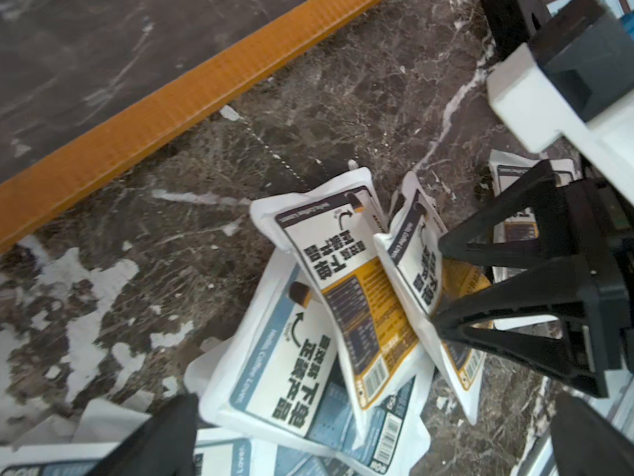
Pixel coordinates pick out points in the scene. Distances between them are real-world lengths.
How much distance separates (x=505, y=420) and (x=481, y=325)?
0.108m

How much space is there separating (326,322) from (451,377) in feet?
0.231

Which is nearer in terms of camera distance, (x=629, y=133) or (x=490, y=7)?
(x=629, y=133)

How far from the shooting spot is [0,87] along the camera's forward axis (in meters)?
0.192

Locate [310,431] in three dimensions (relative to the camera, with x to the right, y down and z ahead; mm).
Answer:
(-1, 80, 176)

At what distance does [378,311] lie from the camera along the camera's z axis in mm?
177

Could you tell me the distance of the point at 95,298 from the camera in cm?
19.9

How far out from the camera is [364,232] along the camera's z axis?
0.184 m

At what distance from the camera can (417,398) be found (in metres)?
0.199

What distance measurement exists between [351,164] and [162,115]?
10.6 cm

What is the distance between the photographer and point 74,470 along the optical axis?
0.616 feet

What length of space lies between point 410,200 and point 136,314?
0.497ft

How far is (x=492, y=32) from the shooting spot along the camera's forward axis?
0.882ft

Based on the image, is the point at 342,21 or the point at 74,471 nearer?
the point at 74,471

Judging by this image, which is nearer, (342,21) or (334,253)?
(334,253)

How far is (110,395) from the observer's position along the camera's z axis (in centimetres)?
19.9

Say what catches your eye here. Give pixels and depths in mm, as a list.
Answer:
- blue pouches (277, 363): 171 mm

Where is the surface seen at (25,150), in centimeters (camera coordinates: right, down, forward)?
(-13.3, -4.0, 19.4)
